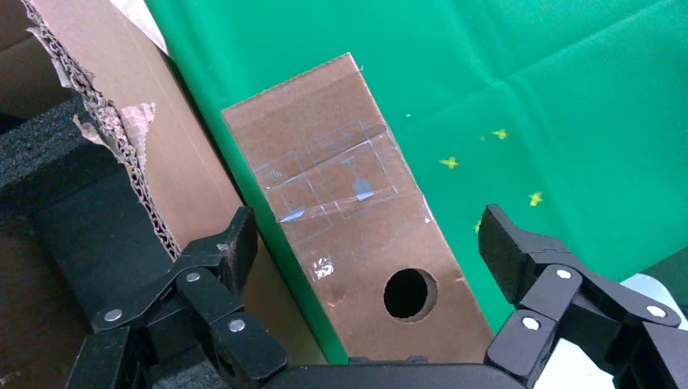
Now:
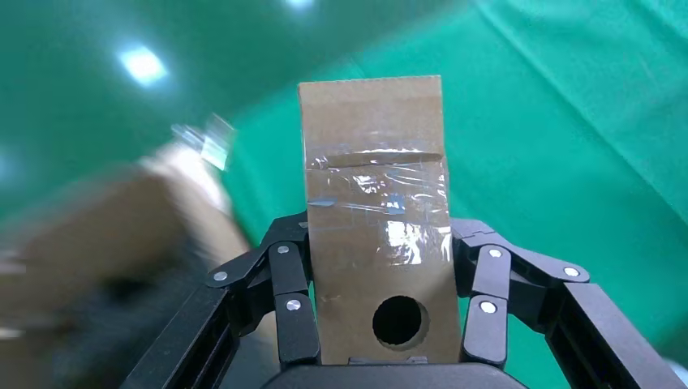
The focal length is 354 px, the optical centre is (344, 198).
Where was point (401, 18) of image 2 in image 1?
out of view
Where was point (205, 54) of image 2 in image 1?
out of view
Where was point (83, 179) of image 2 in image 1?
out of view
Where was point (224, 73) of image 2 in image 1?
out of view
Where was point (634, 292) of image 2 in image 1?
[660, 174]
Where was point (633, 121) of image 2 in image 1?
out of view
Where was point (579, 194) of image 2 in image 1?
[627, 38]
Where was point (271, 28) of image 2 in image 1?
out of view
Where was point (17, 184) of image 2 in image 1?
out of view
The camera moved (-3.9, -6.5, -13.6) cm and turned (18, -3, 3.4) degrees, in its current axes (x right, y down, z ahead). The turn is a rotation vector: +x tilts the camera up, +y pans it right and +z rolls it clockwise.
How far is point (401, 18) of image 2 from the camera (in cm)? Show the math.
Same point in image 1: out of view, so can't triangulate
Depth by eye ≈ 60.4 cm
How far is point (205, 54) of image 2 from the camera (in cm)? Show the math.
Same point in image 1: out of view, so can't triangulate
Depth by eye ≈ 56.9 cm
